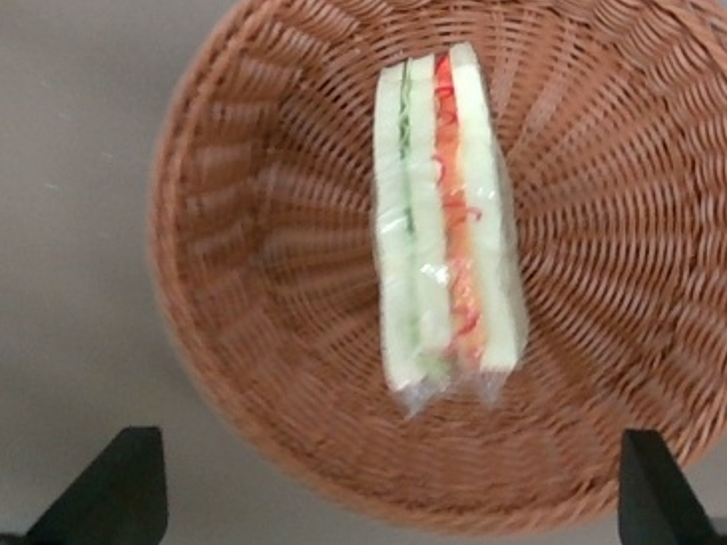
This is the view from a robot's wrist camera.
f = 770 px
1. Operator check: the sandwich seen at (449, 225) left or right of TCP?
Right, no doubt.
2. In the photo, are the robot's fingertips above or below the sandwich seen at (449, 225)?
In the photo, the robot's fingertips are below the sandwich seen at (449, 225).
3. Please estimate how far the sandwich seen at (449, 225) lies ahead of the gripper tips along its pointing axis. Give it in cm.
About 13.5cm, forward only.
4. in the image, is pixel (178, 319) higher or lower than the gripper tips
In the image, pixel (178, 319) appears higher than the gripper tips.
